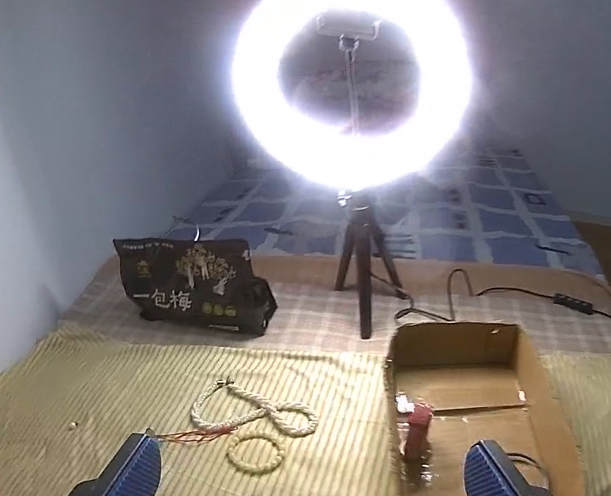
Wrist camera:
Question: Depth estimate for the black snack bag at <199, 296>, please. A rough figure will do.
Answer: ~60 centimetres.

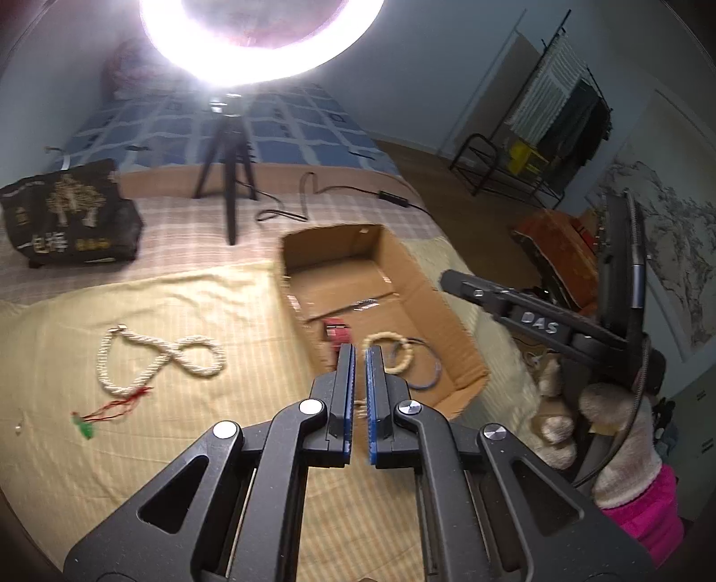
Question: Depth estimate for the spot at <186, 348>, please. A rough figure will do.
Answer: ~25 centimetres.

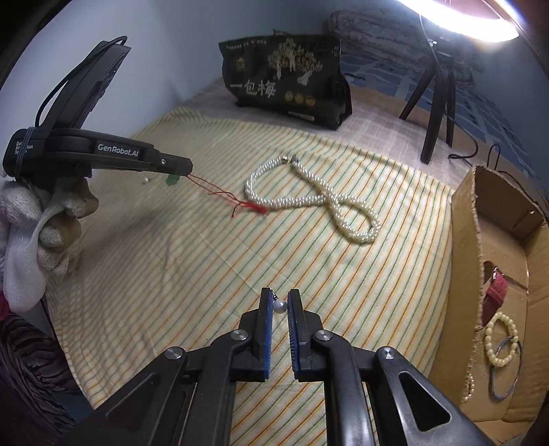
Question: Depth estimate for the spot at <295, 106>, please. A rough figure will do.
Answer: ~28 centimetres.

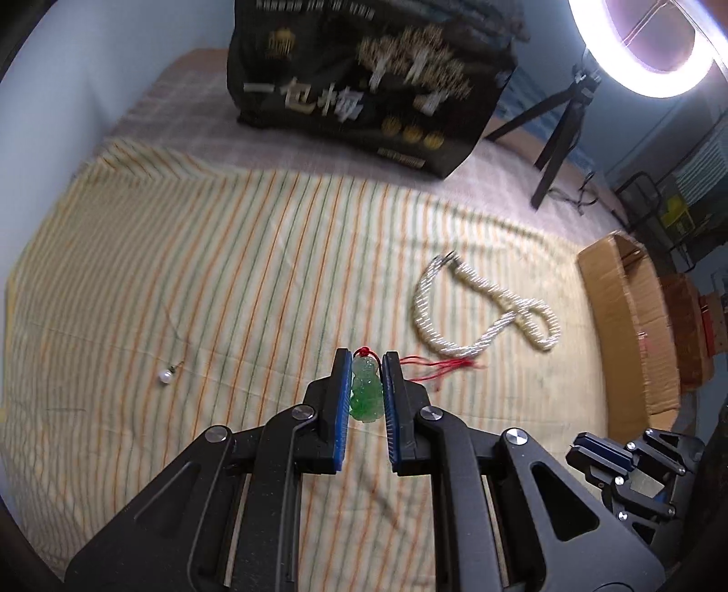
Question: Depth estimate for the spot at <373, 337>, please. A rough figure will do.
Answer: ~18 centimetres.

